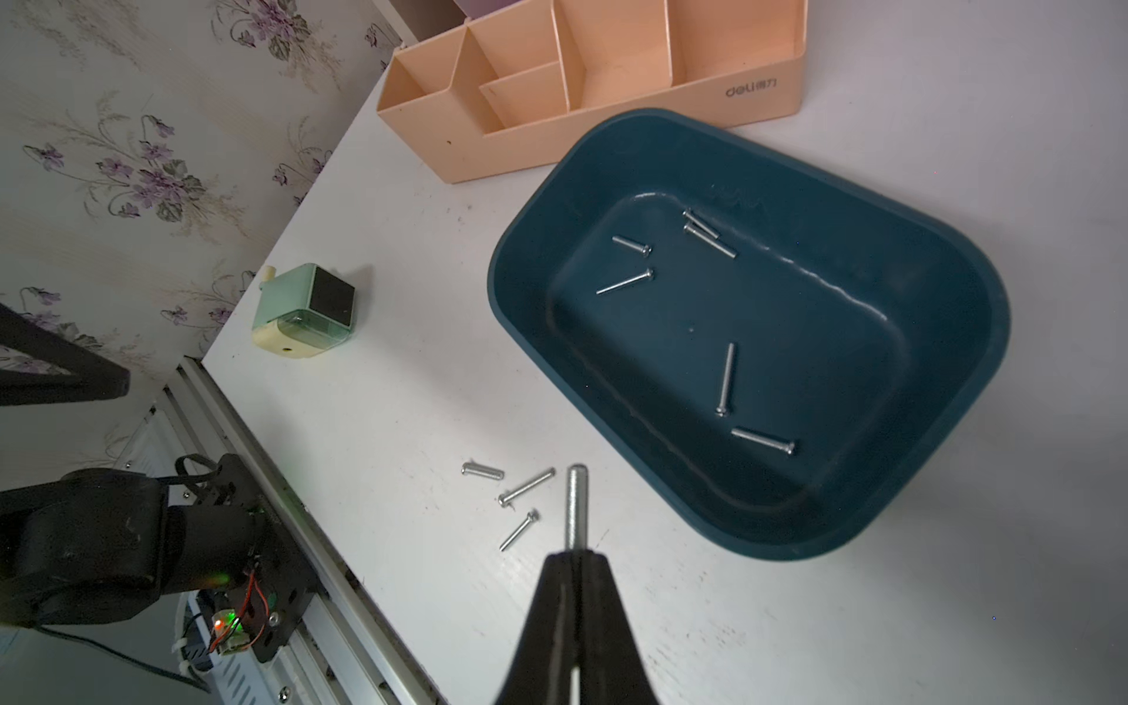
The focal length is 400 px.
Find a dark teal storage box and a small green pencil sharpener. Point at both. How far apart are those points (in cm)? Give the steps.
Dark teal storage box: pixel (915, 306), depth ≈ 20.5 cm
Small green pencil sharpener: pixel (306, 312), depth ≈ 36.8 cm
Offset across the image ≈ 42.3 cm
Depth offset = 36.8 - 20.5 = 16.3 cm
Total distance = sqrt(offset across the image^2 + depth offset^2) = sqrt(42.3^2 + 16.3^2) = 45.3 cm
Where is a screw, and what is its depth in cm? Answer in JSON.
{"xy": [576, 507], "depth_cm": 10.1}
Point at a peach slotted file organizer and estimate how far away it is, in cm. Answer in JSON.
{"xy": [610, 91], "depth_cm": 32.4}
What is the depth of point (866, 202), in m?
0.188
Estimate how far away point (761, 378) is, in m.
0.240
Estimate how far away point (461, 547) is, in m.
0.286
